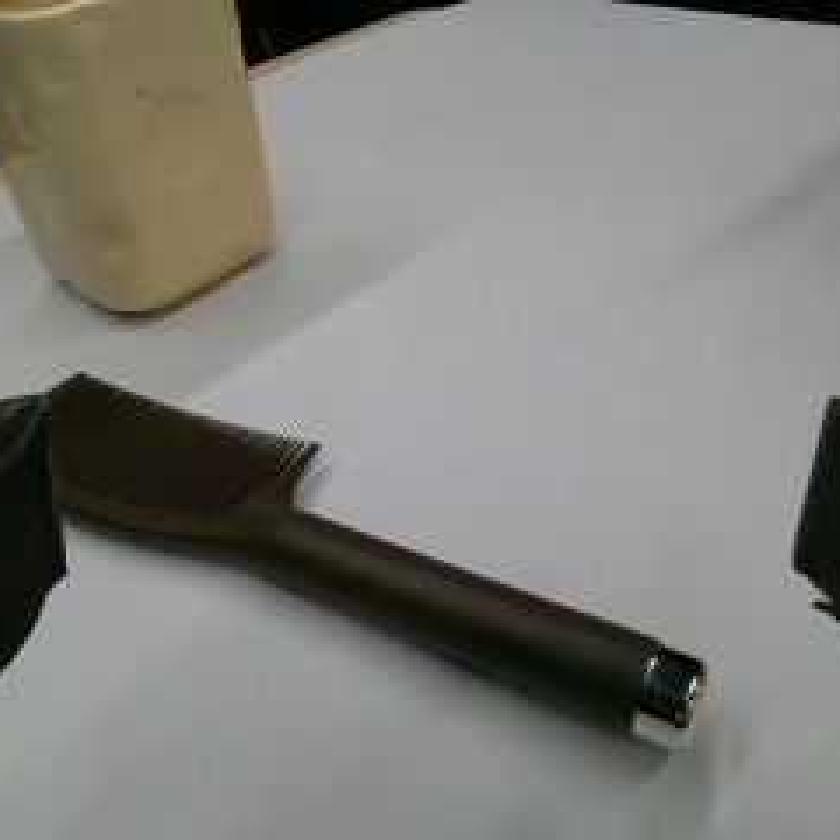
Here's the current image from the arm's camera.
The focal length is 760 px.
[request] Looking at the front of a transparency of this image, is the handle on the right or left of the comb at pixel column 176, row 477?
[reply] right
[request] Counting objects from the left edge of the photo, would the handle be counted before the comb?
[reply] no
